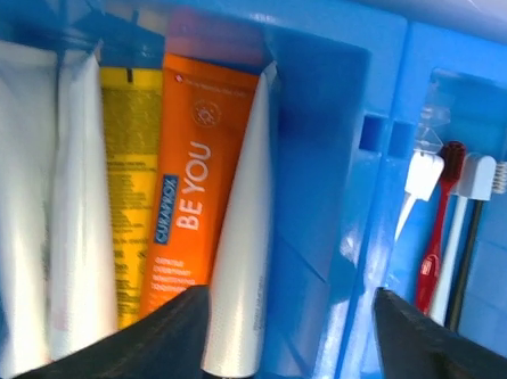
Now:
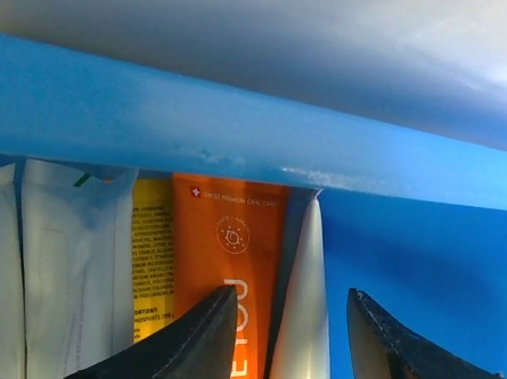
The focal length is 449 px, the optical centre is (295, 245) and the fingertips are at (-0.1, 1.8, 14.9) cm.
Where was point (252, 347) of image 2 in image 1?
[210, 197]
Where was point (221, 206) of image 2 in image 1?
[199, 92]
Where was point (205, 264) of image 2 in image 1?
[180, 131]
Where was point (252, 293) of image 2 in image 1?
[215, 158]
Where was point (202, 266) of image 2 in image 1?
[177, 133]
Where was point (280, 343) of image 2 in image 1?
[232, 196]
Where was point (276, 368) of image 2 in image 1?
[227, 215]
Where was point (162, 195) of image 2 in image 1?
[156, 82]
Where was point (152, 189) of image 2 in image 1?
[149, 78]
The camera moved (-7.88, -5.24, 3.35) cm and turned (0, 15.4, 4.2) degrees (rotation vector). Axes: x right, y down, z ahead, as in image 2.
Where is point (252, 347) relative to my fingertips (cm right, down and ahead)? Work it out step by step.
Same point in image 1: (210, 197)
Lens distortion: small
Corrected for the turn = (210, 197) rotated by (0, -15.4, -4.2) degrees = (71, 204)
Parallax in x = 71 − 252 = -181 px
Pixels from centre = 71 − 295 = -224 px
Depth = (focal length × move right − pixels from centre × move ahead) / parallax = (449 × (-7.88) − (-224) × 3.35) / (-181) = (-3538.12 − (-750.4)) / (-181) = -2787.72 / (-181) = 15.4 cm
Right of the camera = (x − centre x) × depth / focal length = (252 − 295) × 15.4 / 449 = -1.5 cm
Down from the camera = (y − centre y) × depth / focal length = (347 − 245) × 15.4 / 449 = 3.5 cm
From the fingertips = (right, down, depth) − fingertips = (-1.5, 3.5, 15.4) − (-0.1, 1.8, 14.9) = (-1.4, 1.7, 0.5) cm
Would the fingertips close on that exact spot? maybe
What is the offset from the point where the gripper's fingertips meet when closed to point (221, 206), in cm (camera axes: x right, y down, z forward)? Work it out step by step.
Same point in image 1: (199, 92)
Lens distortion: small
Corrected for the turn = (199, 92) rotated by (0, -15.4, -4.2) degrees = (49, 89)
Parallax in x = 49 − 221 = -172 px
Pixels from centre = 49 − 295 = -246 px
Depth = (focal length × move right − pixels from centre × move ahead) / parallax = (449 × (-7.88) − (-246) × 3.35) / (-172) = (-3538.12 − (-824.1)) / (-172) = -2714.02 / (-172) = 15.8 cm
Right of the camera = (x − centre x) × depth / focal length = (221 − 295) × 15.8 / 449 = -2.6 cm
Down from the camera = (y − centre y) × depth / focal length = (206 − 245) × 15.8 / 449 = -1.4 cm
From the fingertips = (right, down, depth) − fingertips = (-2.6, -1.4, 15.8) − (-0.1, 1.8, 14.9) = (-2.5, -3.2, 0.9) cm
Would the fingertips close on that exact spot? no
